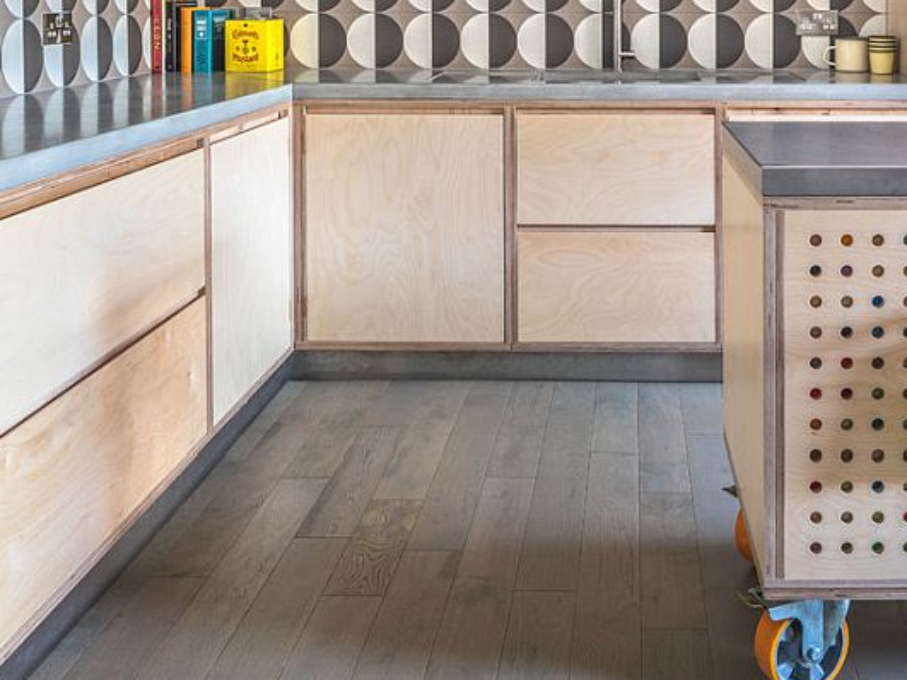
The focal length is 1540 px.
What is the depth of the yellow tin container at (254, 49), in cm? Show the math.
Edge pixels: (223, 45), (286, 45)
Physical size: about 19.9 cm
Apparent size = 286 - 223 = 63 px
Depth = focal length * physical size / apparent size = 1540 * 19.9 / 63 = 486.4 cm
